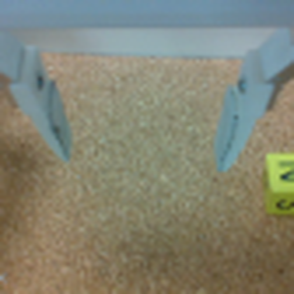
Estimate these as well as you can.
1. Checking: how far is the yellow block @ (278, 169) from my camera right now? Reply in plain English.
That's 25.7 centimetres.
